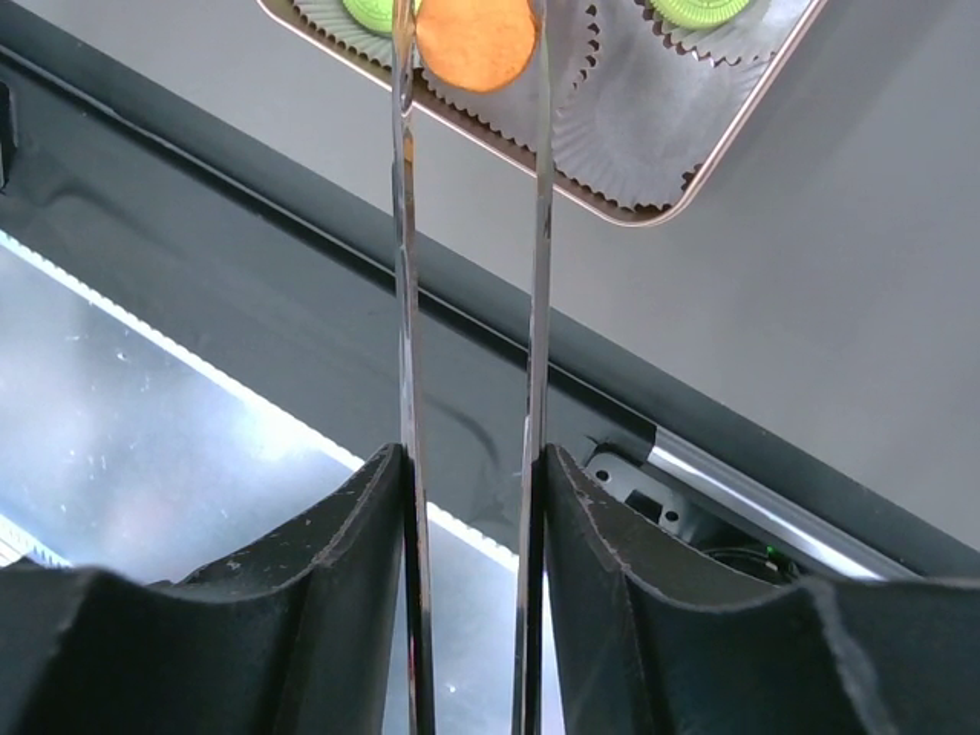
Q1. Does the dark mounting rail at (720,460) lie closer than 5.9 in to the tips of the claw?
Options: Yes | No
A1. No

